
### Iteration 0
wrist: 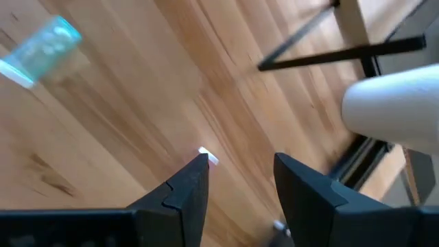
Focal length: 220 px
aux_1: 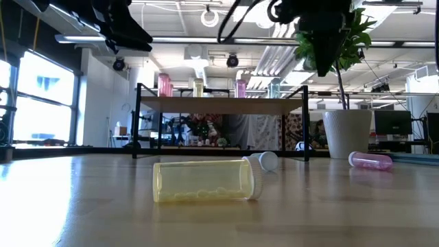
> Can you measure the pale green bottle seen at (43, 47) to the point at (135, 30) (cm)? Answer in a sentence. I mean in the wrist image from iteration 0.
I'd say 8.1 cm.

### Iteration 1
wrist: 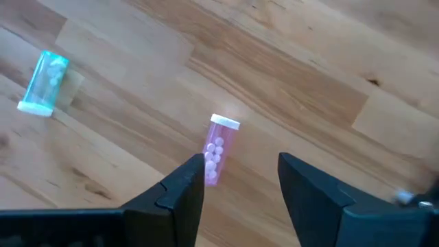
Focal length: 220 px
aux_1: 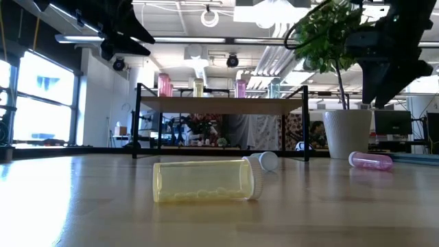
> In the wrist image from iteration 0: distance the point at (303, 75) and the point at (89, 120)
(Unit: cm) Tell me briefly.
Around 29.6 cm, point to point.
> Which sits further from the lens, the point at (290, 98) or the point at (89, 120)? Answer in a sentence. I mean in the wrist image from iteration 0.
It would be the point at (290, 98).
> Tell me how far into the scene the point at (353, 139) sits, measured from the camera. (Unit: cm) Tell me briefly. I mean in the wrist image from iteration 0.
42.3 cm.
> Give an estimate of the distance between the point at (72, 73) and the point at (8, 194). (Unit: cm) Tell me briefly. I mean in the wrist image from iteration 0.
Somewhere around 11.9 cm.
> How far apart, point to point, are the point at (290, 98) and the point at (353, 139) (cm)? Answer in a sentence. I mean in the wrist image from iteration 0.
The distance is about 18.4 cm.
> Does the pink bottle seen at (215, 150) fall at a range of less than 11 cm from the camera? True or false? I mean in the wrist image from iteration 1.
False
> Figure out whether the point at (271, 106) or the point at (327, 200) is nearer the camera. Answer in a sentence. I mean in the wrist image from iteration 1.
The nearer one is the point at (327, 200).
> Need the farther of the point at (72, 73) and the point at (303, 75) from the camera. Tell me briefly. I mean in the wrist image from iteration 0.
The point at (303, 75).
